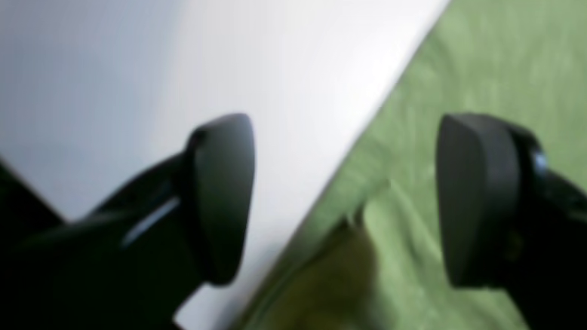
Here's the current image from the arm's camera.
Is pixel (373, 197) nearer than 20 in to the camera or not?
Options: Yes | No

Yes

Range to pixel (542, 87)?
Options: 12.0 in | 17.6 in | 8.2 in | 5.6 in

8.2 in

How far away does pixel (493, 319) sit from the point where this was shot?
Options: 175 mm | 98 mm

175 mm

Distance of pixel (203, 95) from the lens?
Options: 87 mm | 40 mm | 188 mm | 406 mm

188 mm

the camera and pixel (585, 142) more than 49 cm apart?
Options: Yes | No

No

